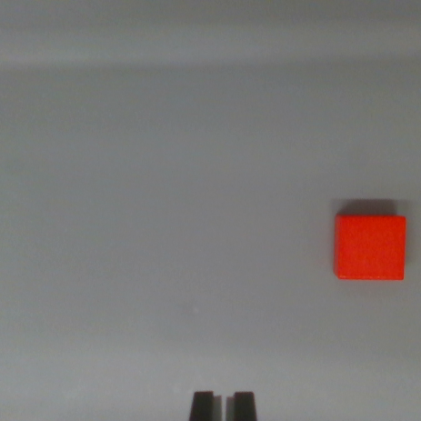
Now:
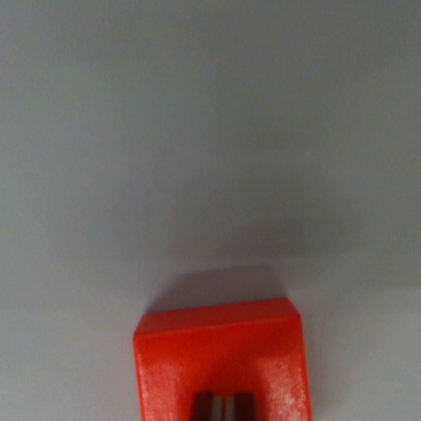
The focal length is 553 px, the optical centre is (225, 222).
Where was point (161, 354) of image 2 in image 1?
[350, 225]
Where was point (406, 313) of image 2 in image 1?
out of view
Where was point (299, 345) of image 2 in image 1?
[404, 229]
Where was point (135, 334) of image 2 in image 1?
[340, 217]
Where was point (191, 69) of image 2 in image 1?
[369, 118]
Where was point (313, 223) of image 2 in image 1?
[412, 184]
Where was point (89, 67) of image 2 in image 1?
[329, 114]
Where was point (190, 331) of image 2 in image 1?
[362, 218]
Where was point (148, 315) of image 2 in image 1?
[339, 214]
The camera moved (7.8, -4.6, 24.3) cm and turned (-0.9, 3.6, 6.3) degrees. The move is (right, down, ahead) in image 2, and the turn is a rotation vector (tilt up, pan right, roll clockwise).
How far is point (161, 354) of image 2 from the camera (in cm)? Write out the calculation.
Same point in image 1: (350, 225)
Lens distortion: small
With the camera's turn undone = (350, 225) rotated by (0.9, -3.6, -6.3) degrees = (313, 205)
Shift in x = 313 - 161 = 152 px
Pixels from centre = 313 - 225 = 88 px
Depth = (focal length · move right - pixels from centre · move ahead) / shift = (553 · 7.8 - 88 · 24.3) / 152 = (4313.4 - 2138.4) / 152 = 2175 / 152 = 14.3 cm
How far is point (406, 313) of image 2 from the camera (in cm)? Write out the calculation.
Same point in image 1: out of view, so can't triangulate
Depth ≈ 16.7 cm
